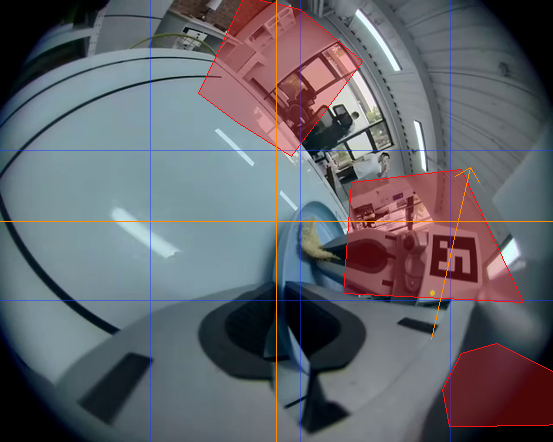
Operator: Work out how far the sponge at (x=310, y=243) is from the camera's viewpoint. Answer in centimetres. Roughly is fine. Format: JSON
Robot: {"value_cm": 18}
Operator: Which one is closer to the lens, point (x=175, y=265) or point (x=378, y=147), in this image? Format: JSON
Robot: {"value": "point (x=175, y=265)"}
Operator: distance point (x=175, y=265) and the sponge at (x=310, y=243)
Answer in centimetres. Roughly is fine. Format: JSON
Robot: {"value_cm": 16}
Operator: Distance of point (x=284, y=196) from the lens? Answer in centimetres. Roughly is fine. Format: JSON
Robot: {"value_cm": 21}
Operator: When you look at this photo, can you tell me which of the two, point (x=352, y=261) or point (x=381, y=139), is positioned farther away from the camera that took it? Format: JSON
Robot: {"value": "point (x=381, y=139)"}
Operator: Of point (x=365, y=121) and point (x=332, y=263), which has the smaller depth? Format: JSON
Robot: {"value": "point (x=332, y=263)"}
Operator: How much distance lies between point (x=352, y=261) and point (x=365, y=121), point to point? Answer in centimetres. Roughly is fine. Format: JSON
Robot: {"value_cm": 488}
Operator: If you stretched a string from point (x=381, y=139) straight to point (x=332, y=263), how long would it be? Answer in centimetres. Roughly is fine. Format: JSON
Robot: {"value_cm": 526}
